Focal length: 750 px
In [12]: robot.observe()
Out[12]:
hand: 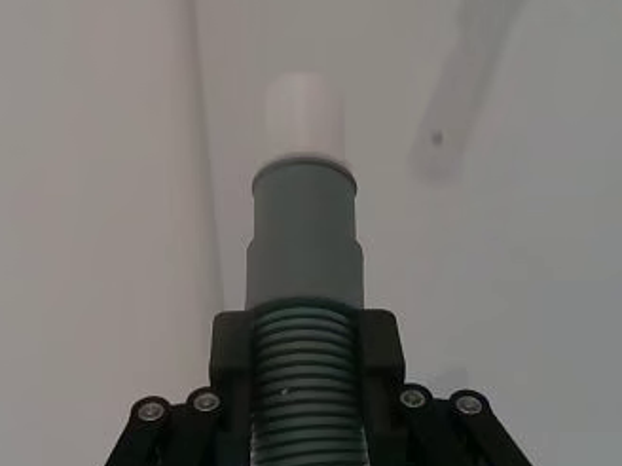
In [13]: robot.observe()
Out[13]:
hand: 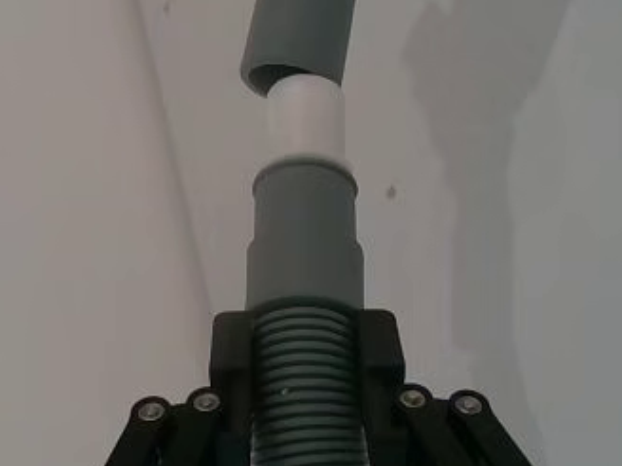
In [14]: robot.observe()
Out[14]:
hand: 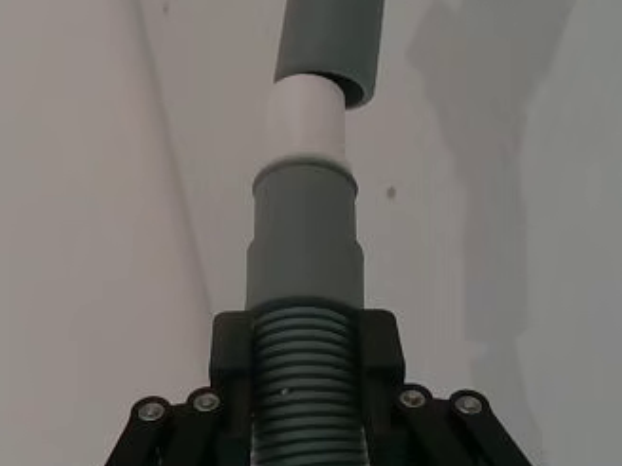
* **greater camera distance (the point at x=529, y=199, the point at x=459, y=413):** point at x=529, y=199
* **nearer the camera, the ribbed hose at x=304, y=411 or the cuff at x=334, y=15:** ribbed hose
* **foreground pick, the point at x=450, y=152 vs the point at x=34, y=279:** point at x=450, y=152
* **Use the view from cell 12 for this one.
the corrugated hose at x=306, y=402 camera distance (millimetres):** 149
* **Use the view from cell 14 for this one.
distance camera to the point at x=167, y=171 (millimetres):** 461
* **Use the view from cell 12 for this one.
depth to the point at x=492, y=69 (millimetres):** 301
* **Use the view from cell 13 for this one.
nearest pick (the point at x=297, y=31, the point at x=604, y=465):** point at x=297, y=31
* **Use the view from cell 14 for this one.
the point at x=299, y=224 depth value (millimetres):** 170
